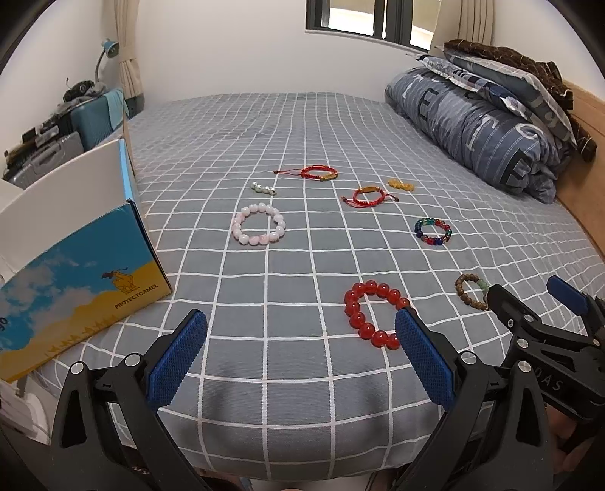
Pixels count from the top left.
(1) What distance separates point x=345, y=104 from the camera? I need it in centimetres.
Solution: Maybe 95.1 cm.
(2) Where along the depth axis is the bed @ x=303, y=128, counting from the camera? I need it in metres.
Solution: About 0.723 m.
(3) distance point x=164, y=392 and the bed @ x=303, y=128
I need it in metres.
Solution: roughly 0.810 m
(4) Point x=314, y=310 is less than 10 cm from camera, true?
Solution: No.
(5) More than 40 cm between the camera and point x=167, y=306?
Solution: No.
